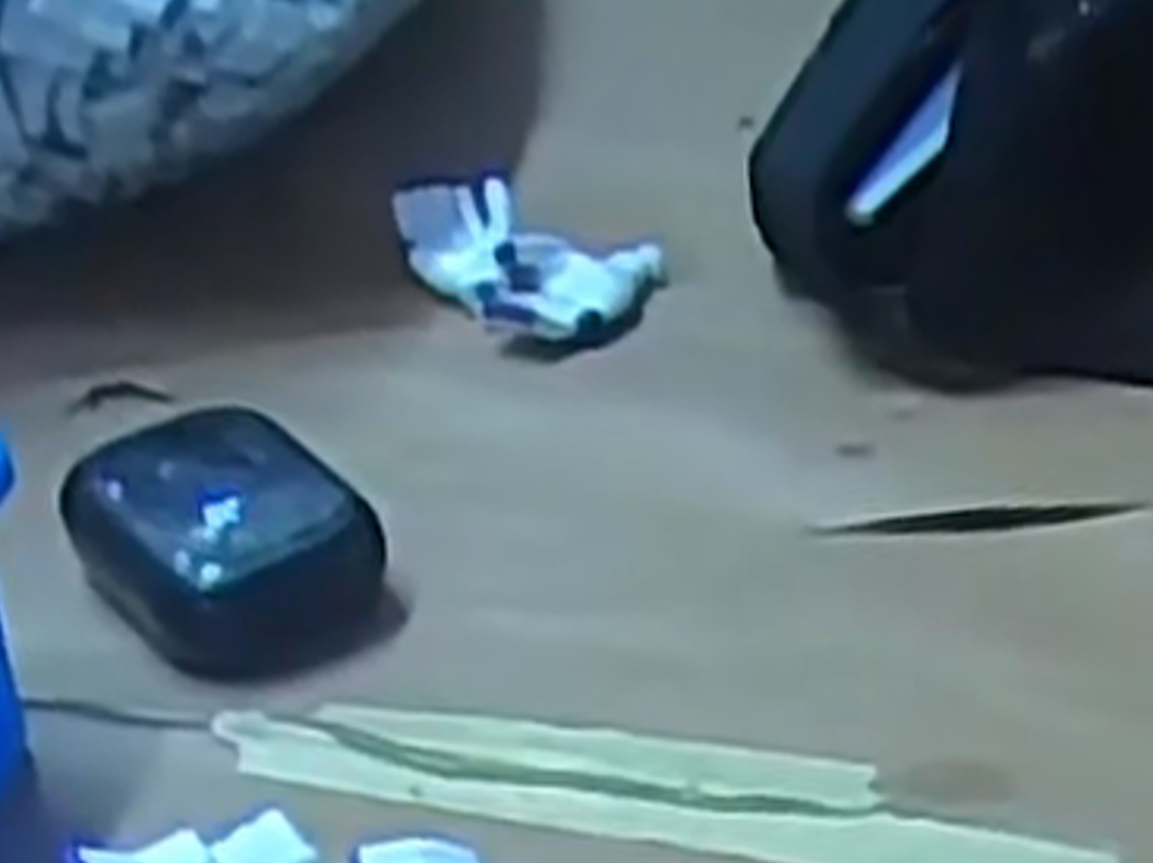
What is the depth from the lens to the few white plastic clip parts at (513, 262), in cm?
63.7
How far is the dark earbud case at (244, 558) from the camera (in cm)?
53.2
